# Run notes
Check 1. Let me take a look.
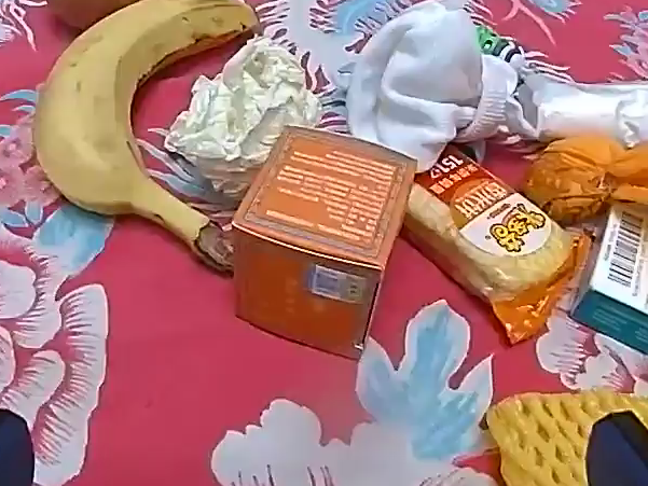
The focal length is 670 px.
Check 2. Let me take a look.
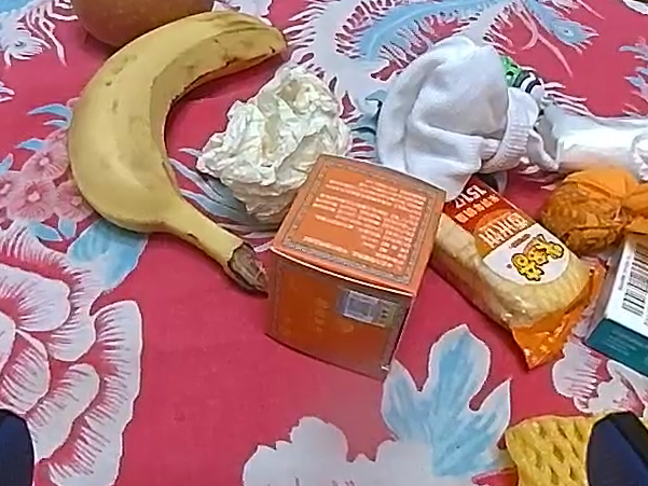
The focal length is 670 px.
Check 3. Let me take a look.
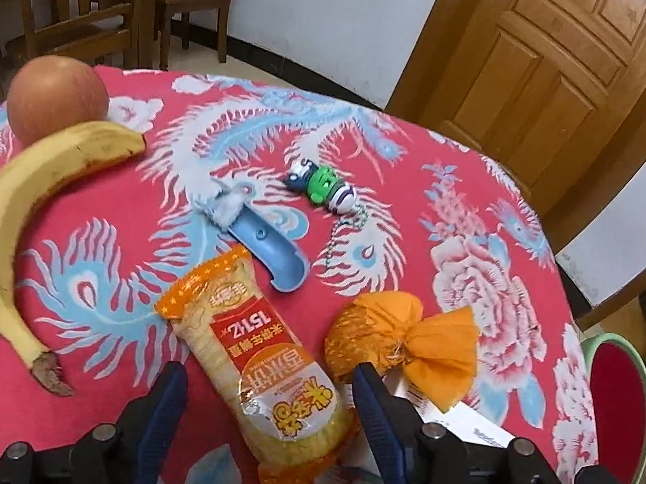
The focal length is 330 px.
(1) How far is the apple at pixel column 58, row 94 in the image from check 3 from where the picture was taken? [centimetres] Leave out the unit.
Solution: 13.9
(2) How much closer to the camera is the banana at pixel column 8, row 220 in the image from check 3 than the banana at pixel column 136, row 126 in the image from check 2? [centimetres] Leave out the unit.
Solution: 12.9
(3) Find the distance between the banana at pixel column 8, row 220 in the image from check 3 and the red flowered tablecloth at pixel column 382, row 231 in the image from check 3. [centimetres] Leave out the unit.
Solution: 21.2
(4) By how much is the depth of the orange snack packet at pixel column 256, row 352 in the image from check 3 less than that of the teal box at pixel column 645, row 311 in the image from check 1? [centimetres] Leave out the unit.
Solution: 8.6
